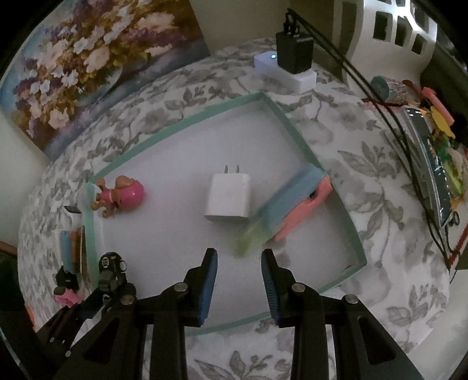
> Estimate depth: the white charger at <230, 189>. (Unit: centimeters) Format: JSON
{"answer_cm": 16.1}
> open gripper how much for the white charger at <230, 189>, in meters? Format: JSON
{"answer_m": 0.038}
